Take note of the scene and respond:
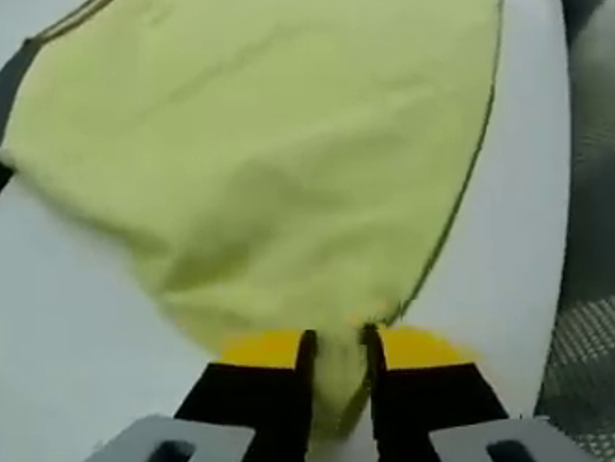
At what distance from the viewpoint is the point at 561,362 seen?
0.367ft

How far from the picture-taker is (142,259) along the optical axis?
6.04 inches

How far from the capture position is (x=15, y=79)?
0.266 meters

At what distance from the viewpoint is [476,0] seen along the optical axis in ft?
0.756

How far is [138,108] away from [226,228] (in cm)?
10.8

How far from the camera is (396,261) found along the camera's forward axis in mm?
140

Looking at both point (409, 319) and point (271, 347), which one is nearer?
point (271, 347)

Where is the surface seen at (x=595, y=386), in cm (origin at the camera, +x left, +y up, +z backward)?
(-8.9, -5.7, -9.7)

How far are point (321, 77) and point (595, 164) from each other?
0.489 feet

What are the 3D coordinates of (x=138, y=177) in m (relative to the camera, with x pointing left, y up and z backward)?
(0.080, 0.022, -0.173)

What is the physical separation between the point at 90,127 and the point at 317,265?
0.161 meters

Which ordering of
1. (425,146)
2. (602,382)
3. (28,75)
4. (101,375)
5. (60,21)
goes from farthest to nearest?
(60,21) → (28,75) → (425,146) → (101,375) → (602,382)

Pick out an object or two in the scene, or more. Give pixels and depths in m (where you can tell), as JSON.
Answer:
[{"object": "pale yellow cloth garment", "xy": [267, 114], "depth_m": 0.188}, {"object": "white round table", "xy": [25, 319]}]

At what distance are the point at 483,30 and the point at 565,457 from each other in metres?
0.242

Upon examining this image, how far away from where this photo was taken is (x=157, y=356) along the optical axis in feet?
0.441

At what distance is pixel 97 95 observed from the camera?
222 mm

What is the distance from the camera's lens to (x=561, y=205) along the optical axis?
14.2cm

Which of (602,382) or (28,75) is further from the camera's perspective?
(28,75)
